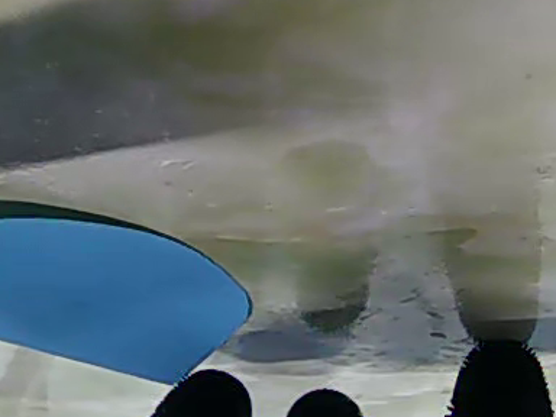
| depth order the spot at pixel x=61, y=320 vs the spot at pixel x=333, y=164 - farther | the spot at pixel x=61, y=320 |
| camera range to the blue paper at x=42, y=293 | 151 mm |
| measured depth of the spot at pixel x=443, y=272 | 134 mm |
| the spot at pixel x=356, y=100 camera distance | 88 mm |
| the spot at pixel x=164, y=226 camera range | 124 mm |
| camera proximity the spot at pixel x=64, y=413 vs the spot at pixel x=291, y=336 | the spot at pixel x=291, y=336 |
